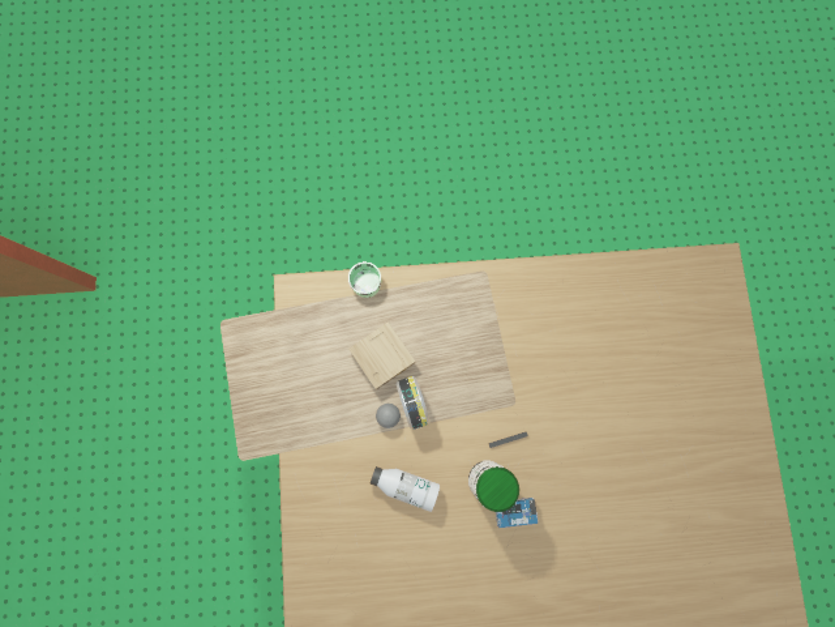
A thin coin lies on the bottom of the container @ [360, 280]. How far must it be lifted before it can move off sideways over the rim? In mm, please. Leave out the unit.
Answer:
40
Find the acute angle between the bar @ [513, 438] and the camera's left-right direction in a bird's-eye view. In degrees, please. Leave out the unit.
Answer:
17
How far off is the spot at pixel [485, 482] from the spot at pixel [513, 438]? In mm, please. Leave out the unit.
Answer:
146
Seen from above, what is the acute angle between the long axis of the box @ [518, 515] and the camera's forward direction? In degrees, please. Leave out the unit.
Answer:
79
